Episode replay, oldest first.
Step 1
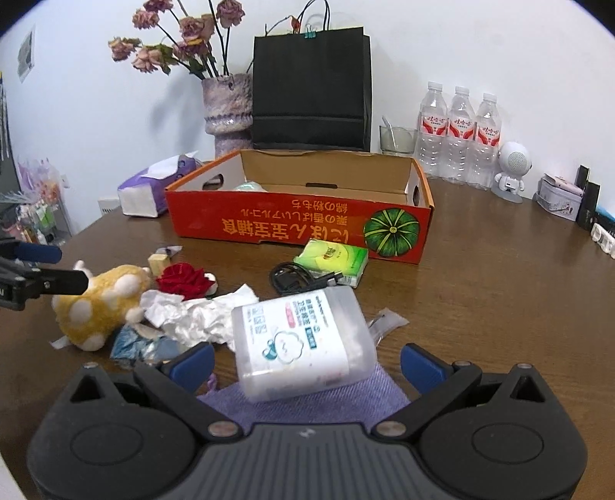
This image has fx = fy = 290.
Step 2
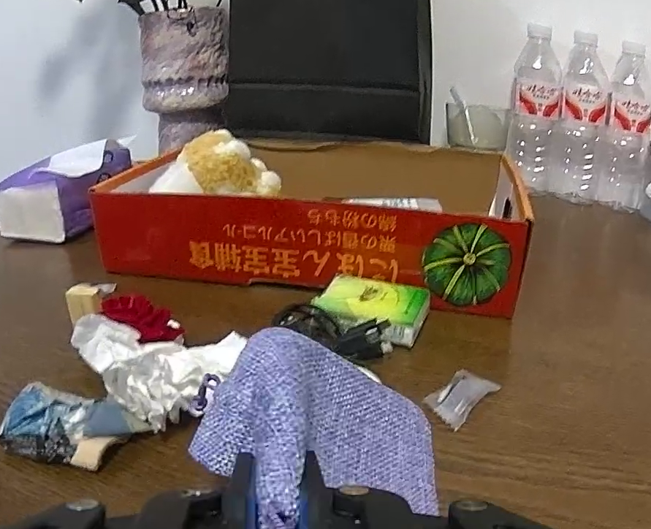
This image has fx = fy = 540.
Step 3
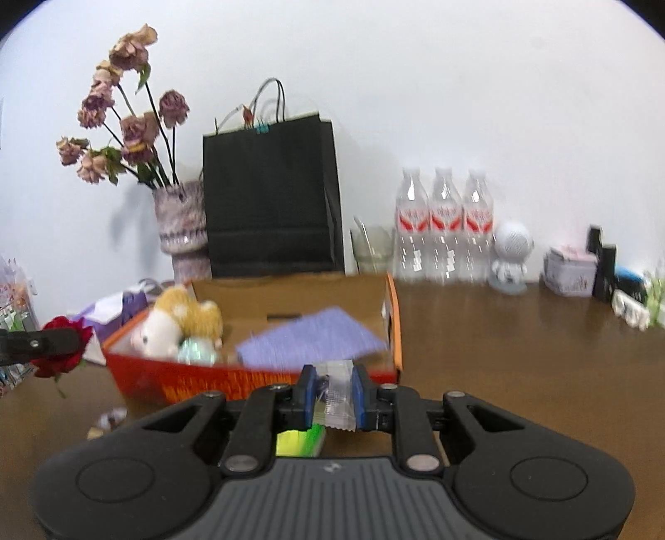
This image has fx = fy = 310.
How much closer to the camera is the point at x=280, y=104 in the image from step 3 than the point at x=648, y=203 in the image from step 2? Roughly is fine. 10 cm.
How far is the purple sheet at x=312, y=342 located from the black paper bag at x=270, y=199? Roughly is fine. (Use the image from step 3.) About 32 cm.
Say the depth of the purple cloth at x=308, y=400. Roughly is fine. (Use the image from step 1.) About 18 cm.
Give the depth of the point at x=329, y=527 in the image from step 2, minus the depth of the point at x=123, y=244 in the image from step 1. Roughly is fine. -29 cm.
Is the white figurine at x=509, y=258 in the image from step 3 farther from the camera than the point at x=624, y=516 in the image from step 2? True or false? True.
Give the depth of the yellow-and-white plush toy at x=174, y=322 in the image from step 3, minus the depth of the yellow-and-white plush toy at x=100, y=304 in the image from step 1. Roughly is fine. 16 cm.
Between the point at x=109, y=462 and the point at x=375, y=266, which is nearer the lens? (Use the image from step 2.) The point at x=109, y=462.
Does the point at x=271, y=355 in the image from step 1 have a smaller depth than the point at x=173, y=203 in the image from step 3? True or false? True.
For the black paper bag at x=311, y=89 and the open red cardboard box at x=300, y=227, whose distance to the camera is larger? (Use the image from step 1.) The black paper bag.
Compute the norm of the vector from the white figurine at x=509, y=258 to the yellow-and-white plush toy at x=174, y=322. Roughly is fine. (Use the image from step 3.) About 57 cm.
